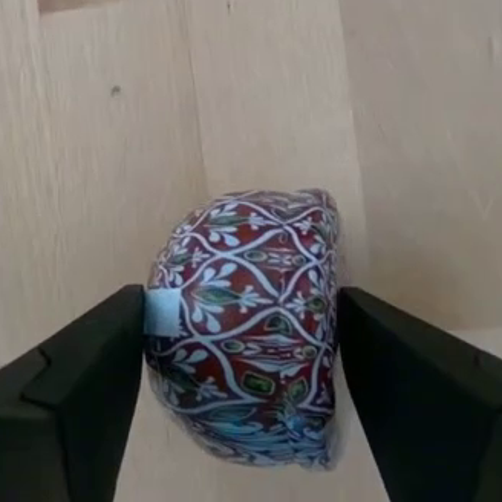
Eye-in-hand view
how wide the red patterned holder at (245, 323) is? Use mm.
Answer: About 37 millimeters.
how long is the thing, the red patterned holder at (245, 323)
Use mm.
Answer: I make the red patterned holder at (245, 323) about 56 millimeters.
